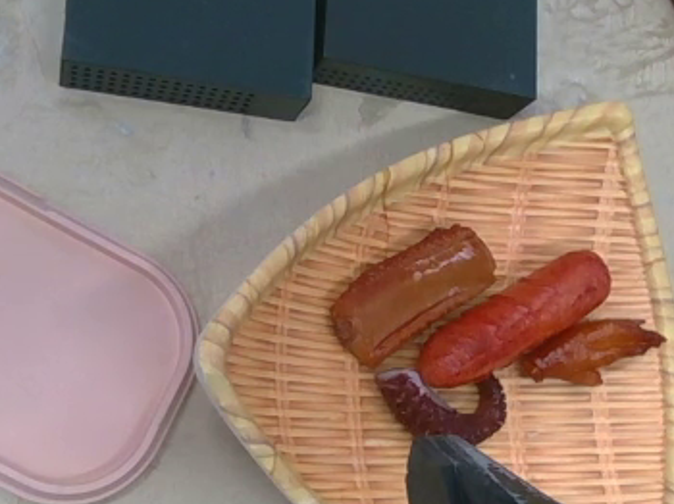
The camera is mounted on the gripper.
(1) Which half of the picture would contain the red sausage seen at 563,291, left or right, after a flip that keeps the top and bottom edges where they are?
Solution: left
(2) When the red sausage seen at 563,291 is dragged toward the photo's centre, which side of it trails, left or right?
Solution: right
